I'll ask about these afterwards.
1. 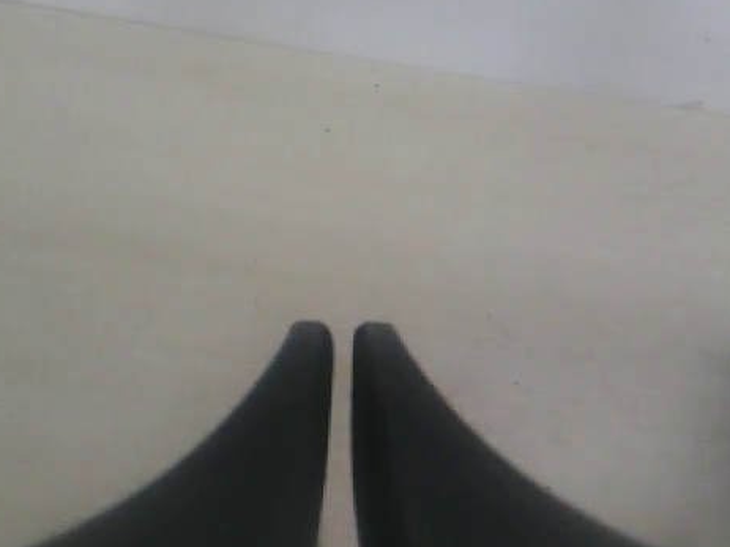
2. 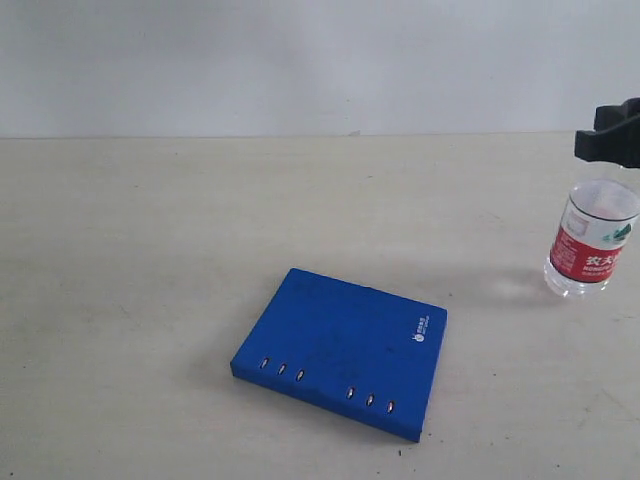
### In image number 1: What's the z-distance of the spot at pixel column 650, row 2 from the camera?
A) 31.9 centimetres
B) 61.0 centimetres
B

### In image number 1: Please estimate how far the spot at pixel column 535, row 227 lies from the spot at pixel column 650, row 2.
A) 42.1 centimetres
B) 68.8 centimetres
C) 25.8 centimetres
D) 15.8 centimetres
C

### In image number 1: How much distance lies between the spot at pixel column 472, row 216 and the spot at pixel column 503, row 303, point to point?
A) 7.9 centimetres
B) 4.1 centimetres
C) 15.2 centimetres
A

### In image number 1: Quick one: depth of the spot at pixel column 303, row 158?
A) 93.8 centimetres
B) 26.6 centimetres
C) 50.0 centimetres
C

